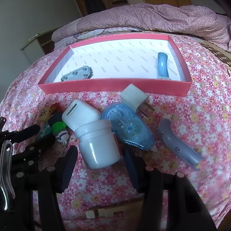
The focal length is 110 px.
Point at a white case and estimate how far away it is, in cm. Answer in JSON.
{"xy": [81, 114], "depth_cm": 14.3}
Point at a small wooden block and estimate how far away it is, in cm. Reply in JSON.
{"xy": [106, 211], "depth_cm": 8.8}
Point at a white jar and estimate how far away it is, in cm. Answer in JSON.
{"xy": [98, 144], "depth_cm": 9.7}
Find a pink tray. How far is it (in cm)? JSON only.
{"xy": [118, 85], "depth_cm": 14.8}
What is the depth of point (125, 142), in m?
0.12
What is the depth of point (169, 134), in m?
0.10
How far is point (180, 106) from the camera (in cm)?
12.1
